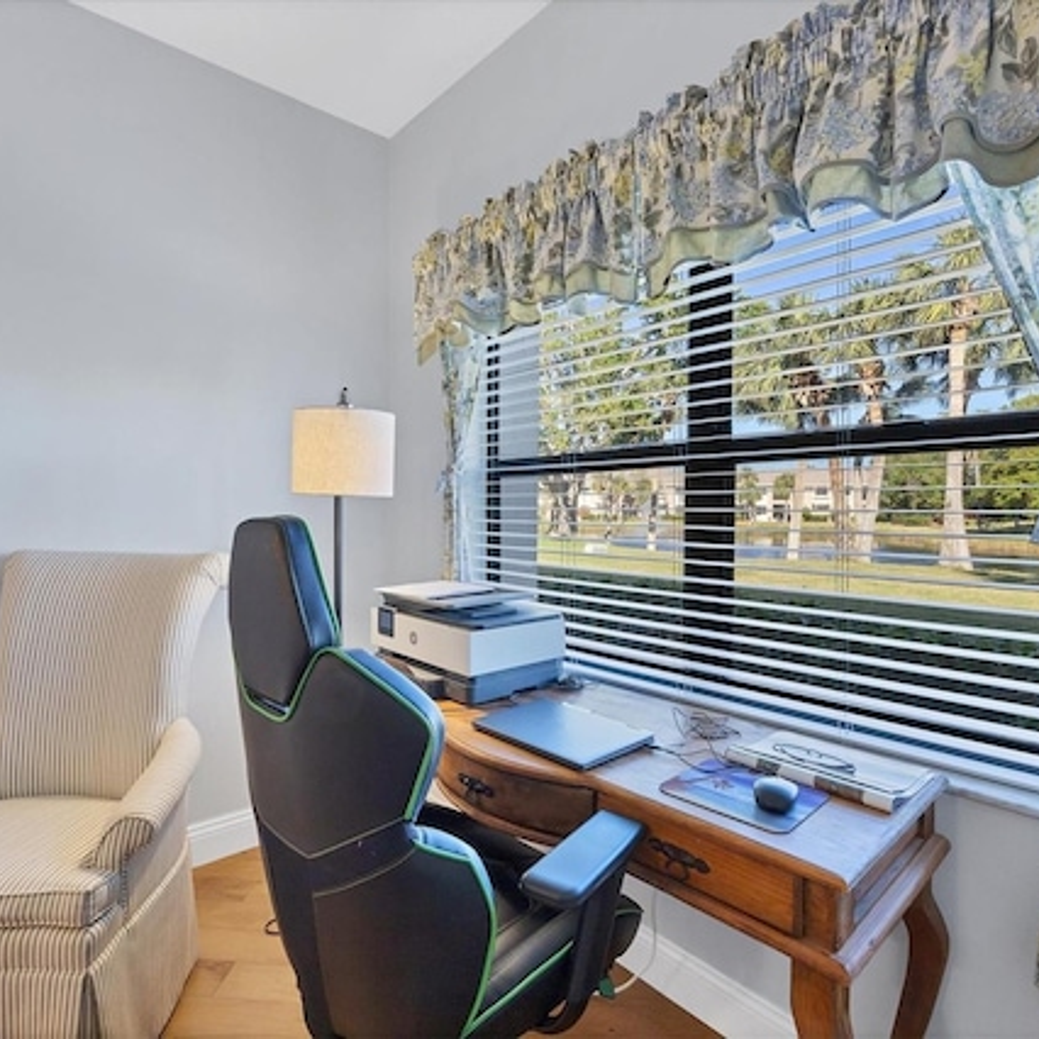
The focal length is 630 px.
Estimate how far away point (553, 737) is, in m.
1.33
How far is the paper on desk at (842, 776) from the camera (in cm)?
115.0
